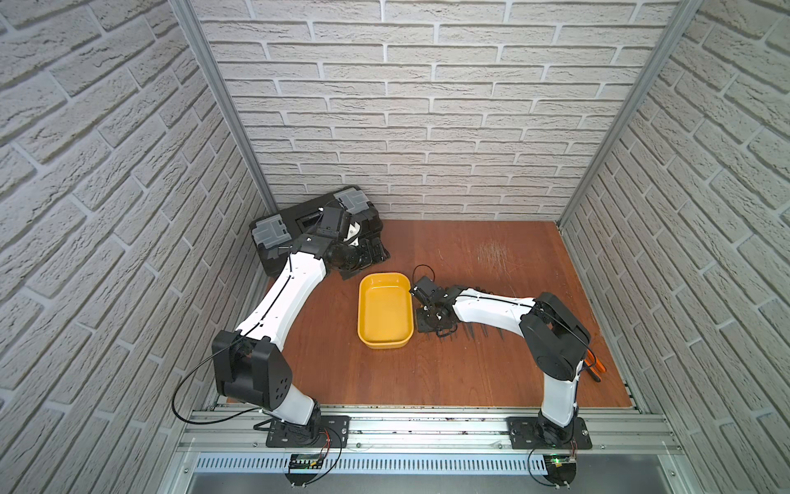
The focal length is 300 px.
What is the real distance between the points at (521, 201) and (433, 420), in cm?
86.5
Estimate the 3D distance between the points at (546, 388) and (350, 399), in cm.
49.6
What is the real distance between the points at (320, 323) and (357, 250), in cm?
35.8
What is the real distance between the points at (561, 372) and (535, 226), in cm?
83.5
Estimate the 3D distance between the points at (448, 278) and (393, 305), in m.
0.237
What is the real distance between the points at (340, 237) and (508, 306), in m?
0.382
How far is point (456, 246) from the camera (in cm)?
116.5
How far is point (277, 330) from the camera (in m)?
0.455
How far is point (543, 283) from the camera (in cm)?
105.0
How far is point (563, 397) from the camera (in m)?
0.580
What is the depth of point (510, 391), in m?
0.830
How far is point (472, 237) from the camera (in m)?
1.189
